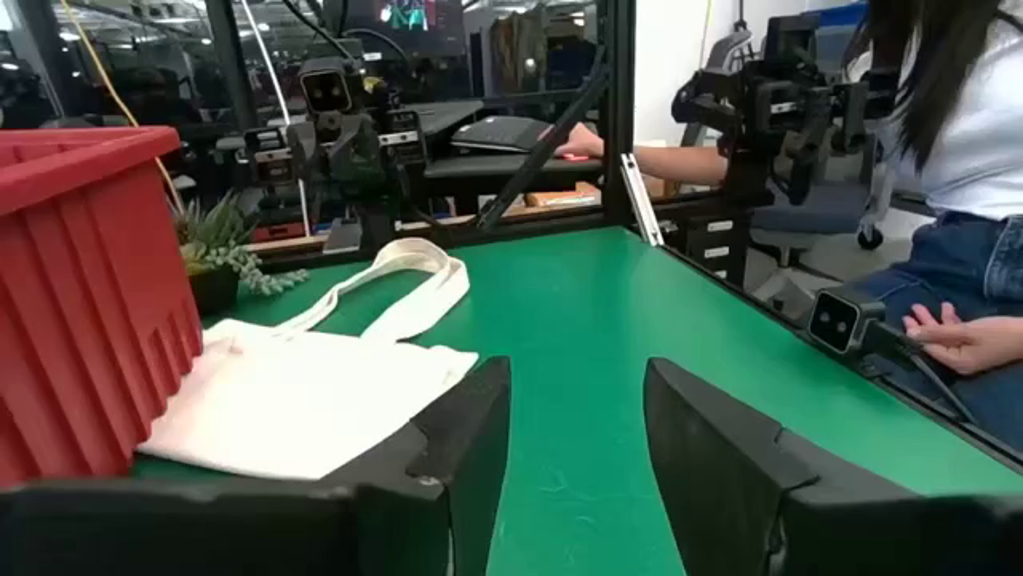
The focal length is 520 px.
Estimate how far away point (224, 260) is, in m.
0.589
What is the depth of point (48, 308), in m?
0.282
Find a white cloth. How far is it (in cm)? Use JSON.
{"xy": [296, 394], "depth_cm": 42.5}
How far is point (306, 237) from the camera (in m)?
0.794
